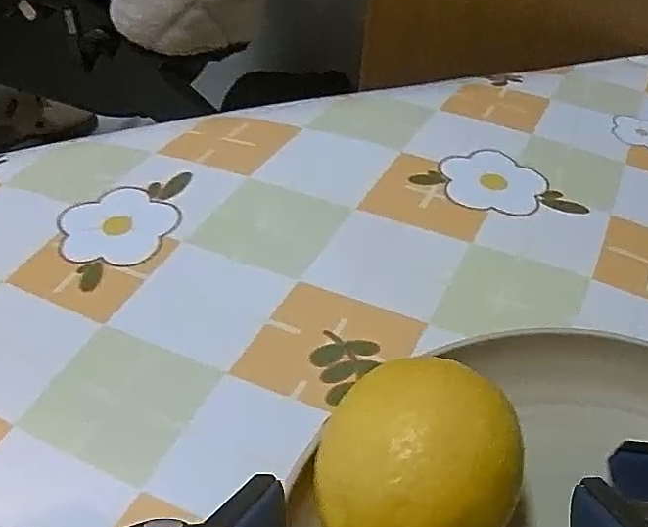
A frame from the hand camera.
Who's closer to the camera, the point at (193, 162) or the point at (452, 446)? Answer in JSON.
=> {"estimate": "point at (452, 446)"}
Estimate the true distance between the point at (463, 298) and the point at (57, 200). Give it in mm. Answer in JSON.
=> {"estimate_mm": 191}
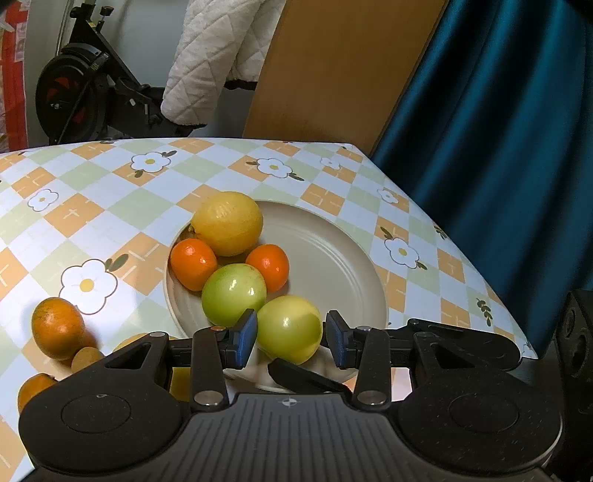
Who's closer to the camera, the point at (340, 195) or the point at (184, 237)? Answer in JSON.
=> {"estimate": "point at (184, 237)"}
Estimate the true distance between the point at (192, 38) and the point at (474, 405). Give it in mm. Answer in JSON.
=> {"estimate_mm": 818}
